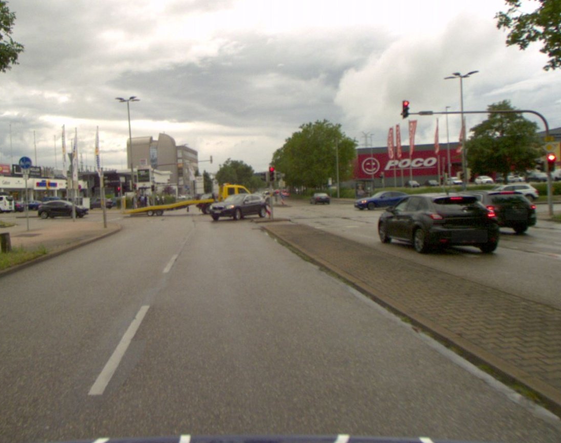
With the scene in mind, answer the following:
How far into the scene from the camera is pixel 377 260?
11.2 meters

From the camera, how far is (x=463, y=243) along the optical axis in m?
11.1

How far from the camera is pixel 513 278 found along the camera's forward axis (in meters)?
9.62

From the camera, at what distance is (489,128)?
50.7m

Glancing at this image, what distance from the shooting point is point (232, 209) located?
2891 centimetres

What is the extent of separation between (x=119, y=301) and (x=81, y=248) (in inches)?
314

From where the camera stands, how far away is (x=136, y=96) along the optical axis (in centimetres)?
3848

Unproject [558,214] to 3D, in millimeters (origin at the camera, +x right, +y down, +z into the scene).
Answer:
(13347, -441, 26812)

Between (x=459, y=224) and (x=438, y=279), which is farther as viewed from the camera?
(x=459, y=224)

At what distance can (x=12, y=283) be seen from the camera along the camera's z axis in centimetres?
856

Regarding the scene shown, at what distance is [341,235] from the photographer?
1835 cm

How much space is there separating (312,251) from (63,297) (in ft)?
24.0

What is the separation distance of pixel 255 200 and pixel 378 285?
72.1 ft

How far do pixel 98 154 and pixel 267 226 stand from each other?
3755cm

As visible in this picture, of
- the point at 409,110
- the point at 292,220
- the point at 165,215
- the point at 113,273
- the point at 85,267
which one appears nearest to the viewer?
the point at 113,273

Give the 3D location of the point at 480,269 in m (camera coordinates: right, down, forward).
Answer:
(3.98, 0.97, 10.95)

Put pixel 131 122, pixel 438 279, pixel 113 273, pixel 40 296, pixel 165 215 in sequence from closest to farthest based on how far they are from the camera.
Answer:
pixel 40 296, pixel 438 279, pixel 113 273, pixel 165 215, pixel 131 122

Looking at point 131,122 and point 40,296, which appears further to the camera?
point 131,122

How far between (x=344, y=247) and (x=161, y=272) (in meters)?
5.65

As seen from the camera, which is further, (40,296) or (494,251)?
(494,251)

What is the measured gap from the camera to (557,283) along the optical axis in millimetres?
9178

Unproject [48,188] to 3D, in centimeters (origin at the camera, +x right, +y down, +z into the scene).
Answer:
(-3794, -524, 6966)

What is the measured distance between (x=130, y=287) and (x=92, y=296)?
939 mm
